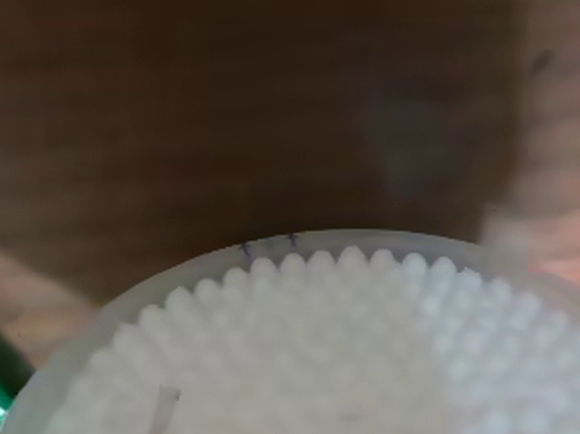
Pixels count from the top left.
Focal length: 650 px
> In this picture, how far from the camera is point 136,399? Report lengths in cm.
Approx. 8.0 cm.
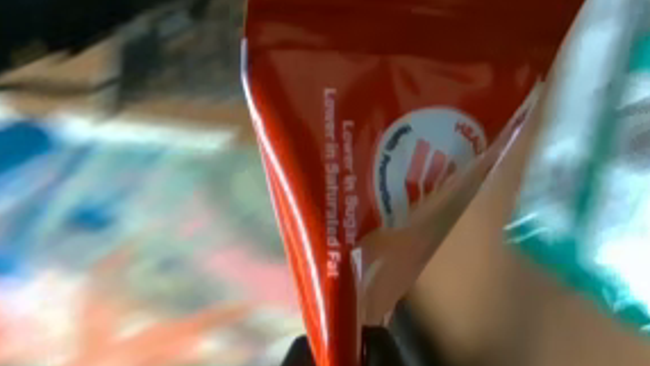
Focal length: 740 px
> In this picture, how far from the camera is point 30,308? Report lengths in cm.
Approx. 109.4 cm.
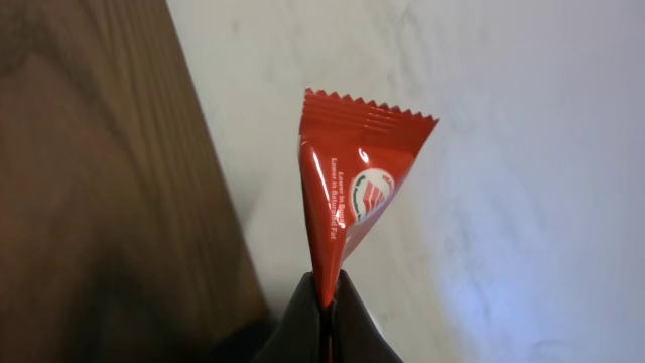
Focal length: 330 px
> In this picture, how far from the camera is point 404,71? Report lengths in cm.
Approx. 19.3 cm.
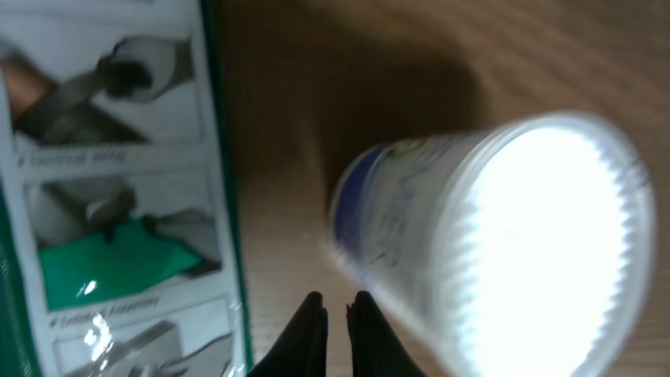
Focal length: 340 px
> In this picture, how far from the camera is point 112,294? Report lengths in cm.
Approx. 10.6 cm.
